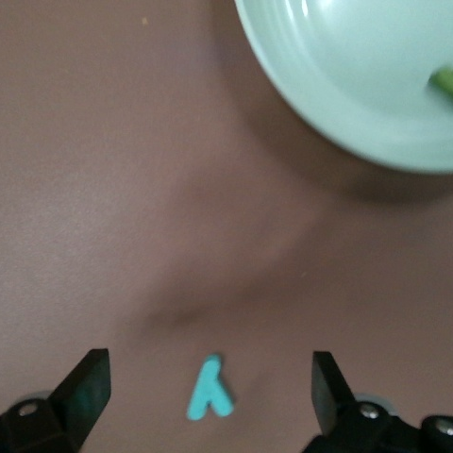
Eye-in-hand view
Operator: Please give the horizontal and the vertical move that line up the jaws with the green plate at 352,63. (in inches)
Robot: Right by 2.7 inches and up by 5.5 inches
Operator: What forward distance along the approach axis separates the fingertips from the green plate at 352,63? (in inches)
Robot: 1.4 inches
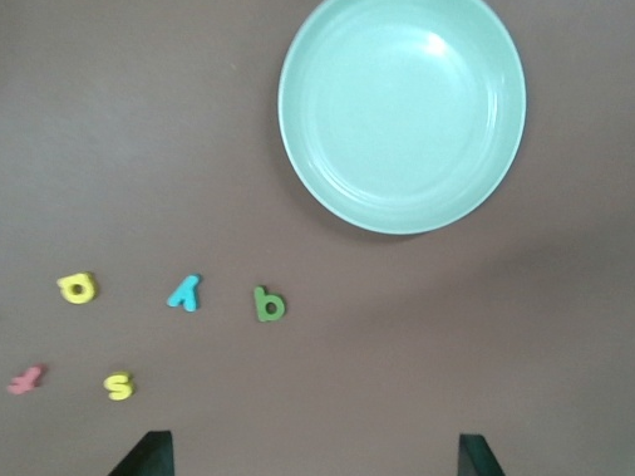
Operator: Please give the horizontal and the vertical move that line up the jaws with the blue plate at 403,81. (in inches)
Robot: Right by 2.2 inches and up by 7.3 inches
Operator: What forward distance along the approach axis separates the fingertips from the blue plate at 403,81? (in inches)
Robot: 10.1 inches
